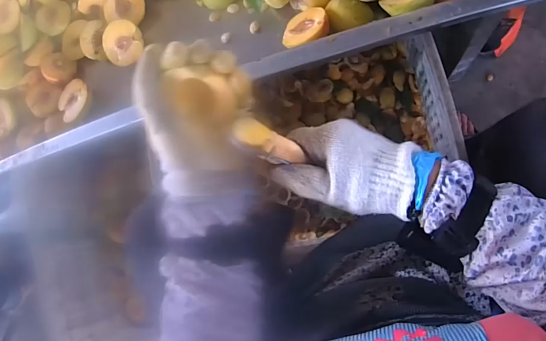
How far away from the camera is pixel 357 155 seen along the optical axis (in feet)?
0.943

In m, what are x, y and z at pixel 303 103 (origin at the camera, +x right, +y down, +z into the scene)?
(0.053, -0.117, 0.641)

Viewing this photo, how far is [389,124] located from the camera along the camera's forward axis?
0.625 m

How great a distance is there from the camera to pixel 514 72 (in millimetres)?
610

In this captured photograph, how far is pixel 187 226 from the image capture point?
0.968ft

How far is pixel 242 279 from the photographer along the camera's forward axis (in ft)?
0.993

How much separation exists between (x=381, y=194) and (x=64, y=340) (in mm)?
766

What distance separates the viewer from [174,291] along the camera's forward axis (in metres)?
0.299

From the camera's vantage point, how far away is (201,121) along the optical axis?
296 millimetres

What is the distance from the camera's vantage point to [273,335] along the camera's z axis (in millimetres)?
301

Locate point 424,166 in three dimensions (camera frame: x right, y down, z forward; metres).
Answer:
(0.118, -0.002, 0.274)

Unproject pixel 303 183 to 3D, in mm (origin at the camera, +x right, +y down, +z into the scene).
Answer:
(24, 11, 300)

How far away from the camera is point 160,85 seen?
0.935 ft
